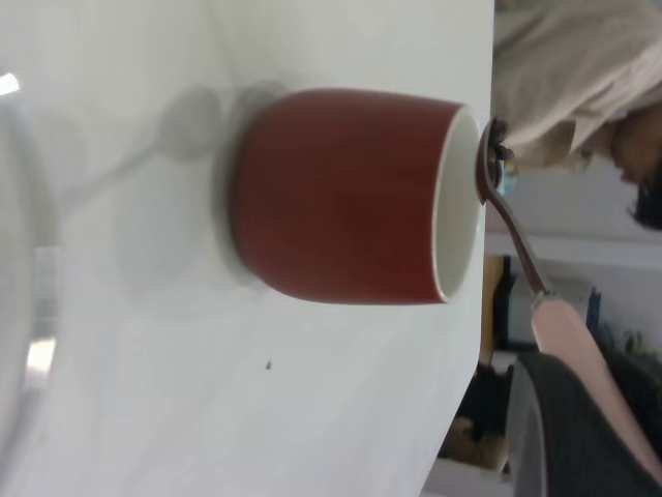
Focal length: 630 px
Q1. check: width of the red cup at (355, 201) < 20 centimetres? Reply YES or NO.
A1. YES

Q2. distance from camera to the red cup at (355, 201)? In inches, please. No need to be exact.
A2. About 9 inches

